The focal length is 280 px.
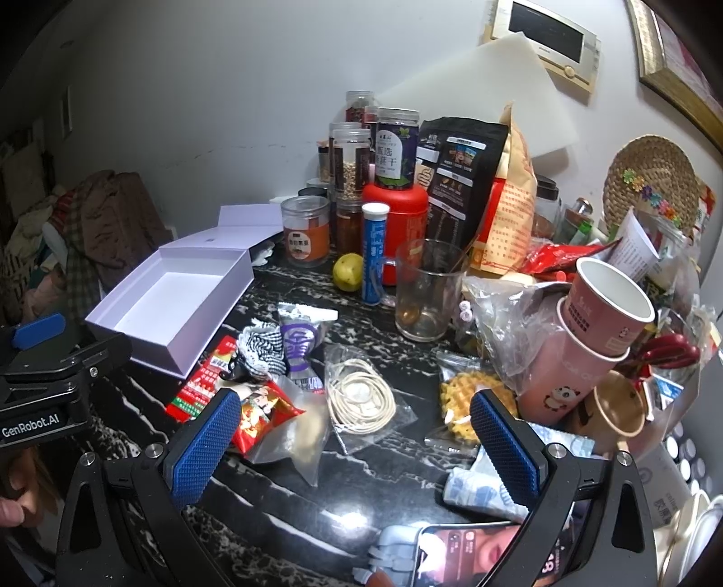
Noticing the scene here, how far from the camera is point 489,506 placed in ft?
0.520

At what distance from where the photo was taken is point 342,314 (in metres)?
0.395

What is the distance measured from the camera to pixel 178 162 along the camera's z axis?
2.328 feet

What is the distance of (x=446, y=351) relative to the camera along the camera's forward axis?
34.1cm

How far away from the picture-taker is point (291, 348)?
27.4 centimetres

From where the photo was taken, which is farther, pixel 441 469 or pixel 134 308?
pixel 134 308

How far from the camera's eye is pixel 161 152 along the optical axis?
701 mm

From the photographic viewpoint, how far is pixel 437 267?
0.355 meters

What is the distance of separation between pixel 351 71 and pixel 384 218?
405 mm

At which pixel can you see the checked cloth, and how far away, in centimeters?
(262,345), 26.7 centimeters

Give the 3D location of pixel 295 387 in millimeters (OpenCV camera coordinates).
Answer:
(-56, 72, 245)

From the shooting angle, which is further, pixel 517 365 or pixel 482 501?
pixel 517 365

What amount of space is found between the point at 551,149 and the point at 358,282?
0.463m

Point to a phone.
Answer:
[474, 555]

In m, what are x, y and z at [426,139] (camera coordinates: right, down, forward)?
(0.122, -0.293, 0.408)

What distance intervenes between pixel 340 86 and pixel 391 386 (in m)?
0.591

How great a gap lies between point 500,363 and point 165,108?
1.122 metres

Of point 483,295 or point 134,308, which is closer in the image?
point 483,295

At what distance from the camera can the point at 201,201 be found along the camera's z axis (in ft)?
2.572
